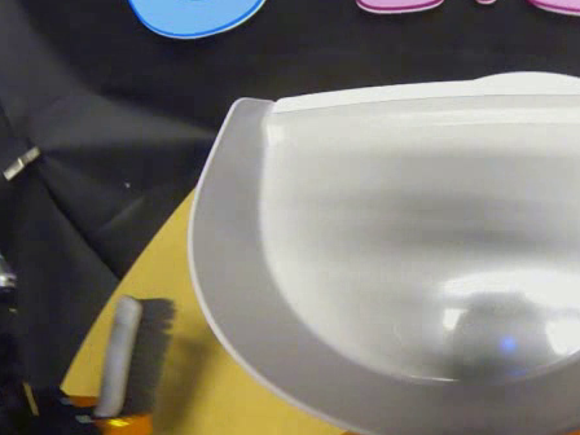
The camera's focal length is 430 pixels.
the spot at pixel [404, 201] depth:
16.7 centimetres.
viewer distance to the spot at pixel [360, 118]:
18.1 centimetres.
the spot at pixel [456, 93] camera distance:
16.1 centimetres.
range to the spot at pixel [497, 207]:
14.7 centimetres.
the spot at pixel [438, 268] distance to camera:
15.5 centimetres.
the spot at pixel [225, 308] depth from viewpoint:
14.8 centimetres.
camera depth of the spot at pixel [273, 312]:
16.4 centimetres.
